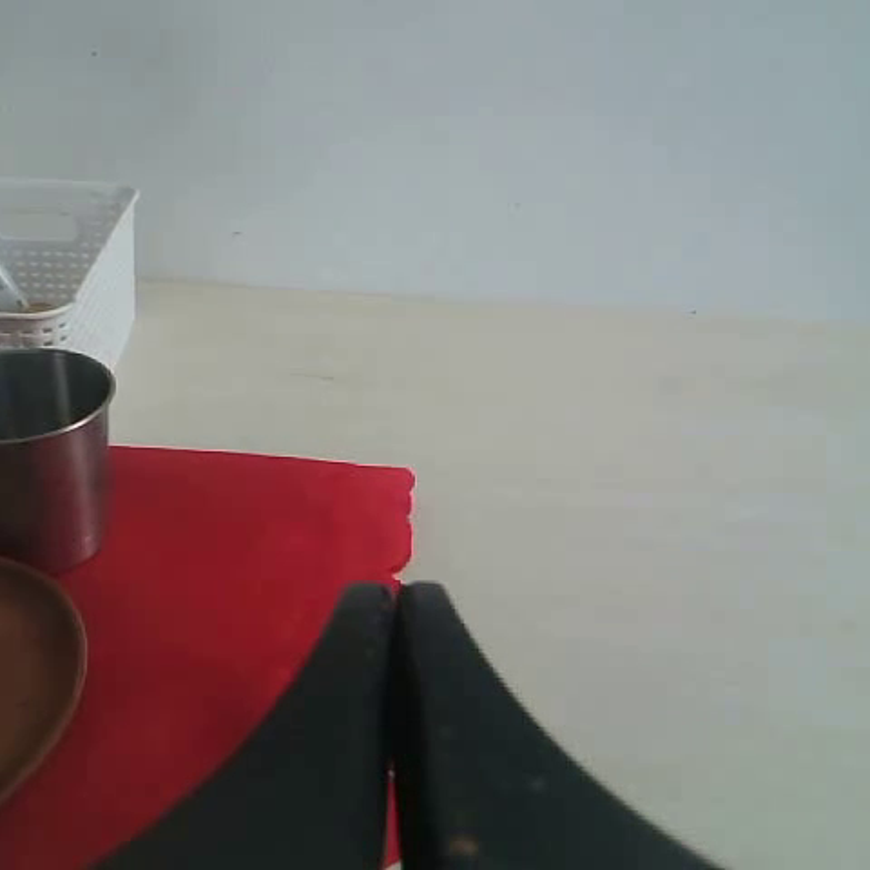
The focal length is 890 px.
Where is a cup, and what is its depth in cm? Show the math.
Position in the image: (19, 417)
Opposite edges: (9, 557), (19, 350)
Apparent size = √((19 - 9)² + (557 - 350)²) = 207 px
True size ≈ 9.3 cm
Distance = focal length · true size / apparent size = 890 · 9.3 / 207 = 40.0 cm
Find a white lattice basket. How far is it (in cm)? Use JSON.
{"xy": [58, 234], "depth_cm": 62.7}
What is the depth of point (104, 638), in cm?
36.3
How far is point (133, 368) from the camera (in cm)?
58.1
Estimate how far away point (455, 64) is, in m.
0.606
